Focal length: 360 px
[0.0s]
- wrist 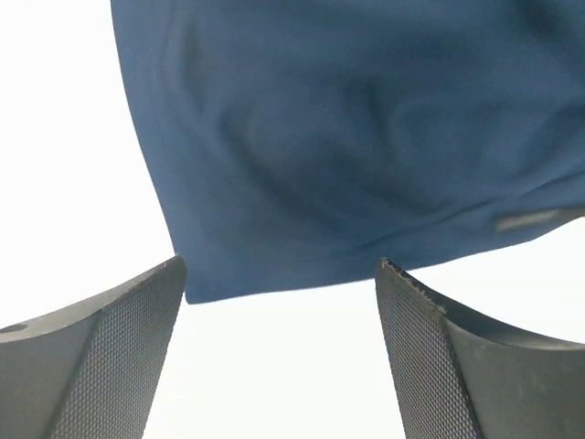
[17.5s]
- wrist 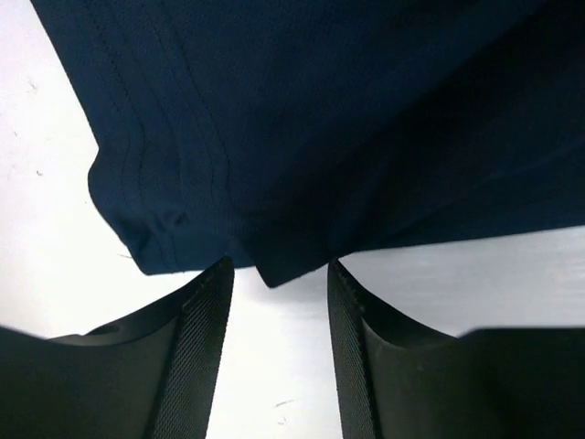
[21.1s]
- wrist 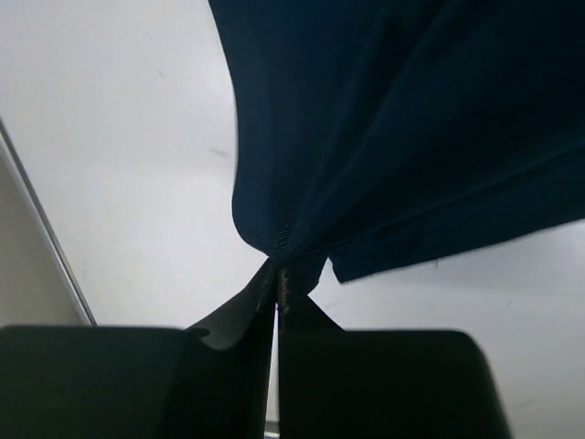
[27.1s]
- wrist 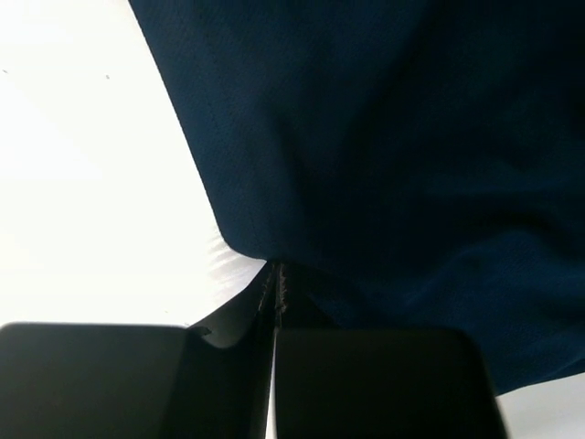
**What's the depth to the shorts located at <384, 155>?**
Approx. 13.2 centimetres.

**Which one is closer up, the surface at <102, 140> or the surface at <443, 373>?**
The surface at <443, 373>.

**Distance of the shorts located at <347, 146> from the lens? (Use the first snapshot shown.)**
Approx. 18.2 centimetres.

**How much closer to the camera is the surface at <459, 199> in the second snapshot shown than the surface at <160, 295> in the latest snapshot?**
3.0 centimetres.

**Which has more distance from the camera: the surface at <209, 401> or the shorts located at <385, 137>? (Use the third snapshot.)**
The shorts located at <385, 137>.

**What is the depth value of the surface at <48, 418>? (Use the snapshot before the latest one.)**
Approx. 2.9 centimetres.

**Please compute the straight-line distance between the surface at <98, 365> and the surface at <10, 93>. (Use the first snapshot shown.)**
Approx. 17.4 centimetres.

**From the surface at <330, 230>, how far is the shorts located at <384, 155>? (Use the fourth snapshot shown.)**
Approx. 3.5 centimetres.

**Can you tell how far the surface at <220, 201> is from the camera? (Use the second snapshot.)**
Approx. 15.2 centimetres.

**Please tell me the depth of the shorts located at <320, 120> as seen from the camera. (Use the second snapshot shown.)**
Approx. 12.9 centimetres.

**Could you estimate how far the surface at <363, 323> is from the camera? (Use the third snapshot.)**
Approx. 24.7 centimetres.

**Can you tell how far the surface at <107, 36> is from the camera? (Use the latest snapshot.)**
Approx. 12.3 centimetres.

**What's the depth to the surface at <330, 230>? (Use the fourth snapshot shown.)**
Approx. 14.3 centimetres.

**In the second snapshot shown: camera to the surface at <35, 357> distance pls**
Approx. 4.1 centimetres.

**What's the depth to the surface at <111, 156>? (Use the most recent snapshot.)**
Approx. 13.8 centimetres.

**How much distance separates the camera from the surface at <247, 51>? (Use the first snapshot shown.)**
Approx. 17.3 centimetres.

